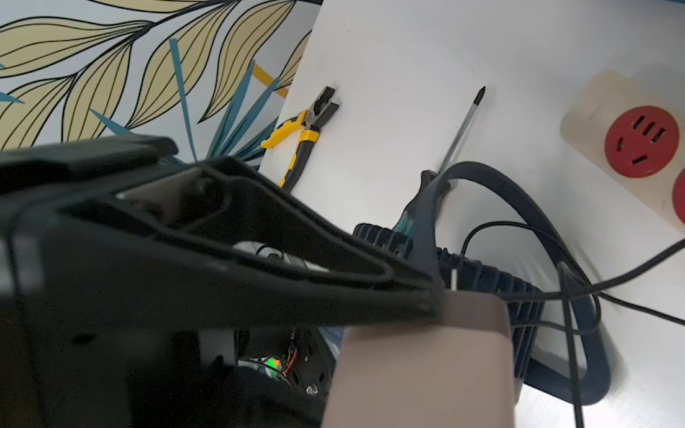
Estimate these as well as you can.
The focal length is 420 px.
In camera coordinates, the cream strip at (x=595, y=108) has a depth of 227 millimeters.
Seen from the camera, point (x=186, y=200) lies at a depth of 119 millimeters.
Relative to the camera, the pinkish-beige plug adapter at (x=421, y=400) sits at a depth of 83 millimeters.
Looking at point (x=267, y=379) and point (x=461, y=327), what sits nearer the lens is point (x=461, y=327).
